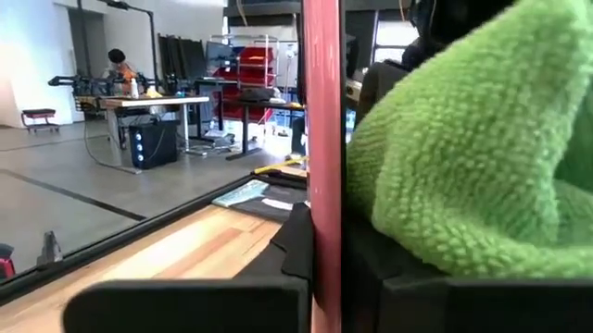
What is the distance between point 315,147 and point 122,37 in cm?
549.3

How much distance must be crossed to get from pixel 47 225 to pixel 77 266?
8.022 feet

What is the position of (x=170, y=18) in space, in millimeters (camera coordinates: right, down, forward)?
(-1974, -2329, 4569)

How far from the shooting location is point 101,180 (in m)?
3.193

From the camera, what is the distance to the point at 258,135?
479.8cm

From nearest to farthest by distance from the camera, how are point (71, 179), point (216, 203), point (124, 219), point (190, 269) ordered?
point (190, 269) < point (216, 203) < point (124, 219) < point (71, 179)

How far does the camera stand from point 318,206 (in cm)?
8.2

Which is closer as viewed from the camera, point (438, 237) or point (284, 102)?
point (438, 237)

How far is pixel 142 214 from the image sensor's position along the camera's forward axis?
2.503m

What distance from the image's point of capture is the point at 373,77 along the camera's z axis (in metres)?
0.168

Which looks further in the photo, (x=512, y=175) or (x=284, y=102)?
(x=284, y=102)

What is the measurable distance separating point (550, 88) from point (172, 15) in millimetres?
5478

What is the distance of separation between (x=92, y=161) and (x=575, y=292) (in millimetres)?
4625

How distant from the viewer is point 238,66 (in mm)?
4714

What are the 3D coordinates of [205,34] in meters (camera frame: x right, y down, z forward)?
(-1.507, -2.179, 4.817)

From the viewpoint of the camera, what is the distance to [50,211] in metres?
2.455

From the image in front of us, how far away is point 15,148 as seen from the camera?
413.0 cm
